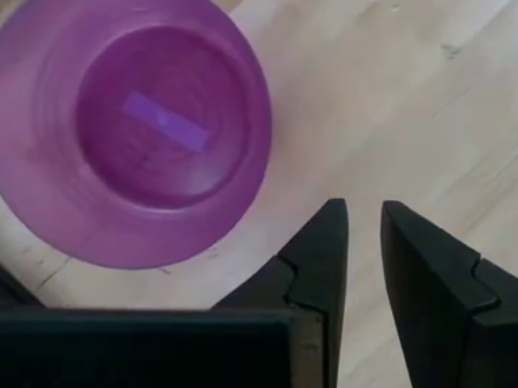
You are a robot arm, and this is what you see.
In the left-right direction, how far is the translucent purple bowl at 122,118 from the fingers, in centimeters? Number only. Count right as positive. -11.7
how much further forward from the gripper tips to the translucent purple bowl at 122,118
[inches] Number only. 4.8
